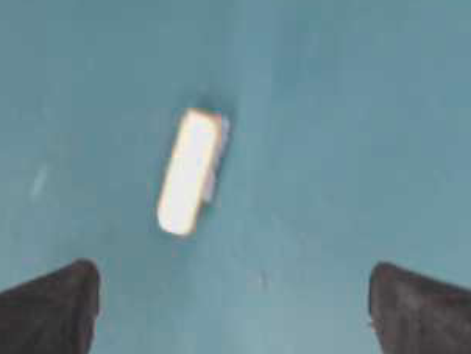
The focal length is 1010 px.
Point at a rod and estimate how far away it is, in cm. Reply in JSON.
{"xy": [192, 170], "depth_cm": 20.8}
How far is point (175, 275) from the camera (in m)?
0.22
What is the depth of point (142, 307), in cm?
22.1
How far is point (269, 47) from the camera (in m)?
0.21
